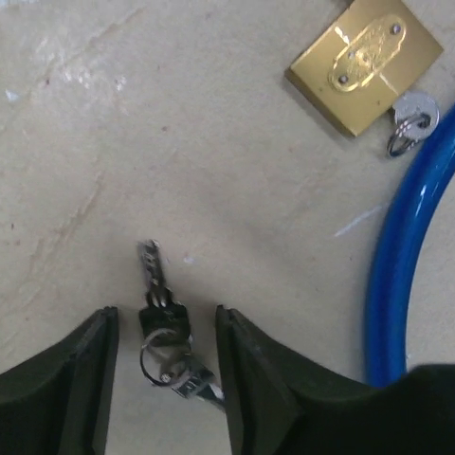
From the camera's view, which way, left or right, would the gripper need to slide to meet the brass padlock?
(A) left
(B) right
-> (B)
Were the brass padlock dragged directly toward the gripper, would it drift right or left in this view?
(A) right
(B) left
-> (B)
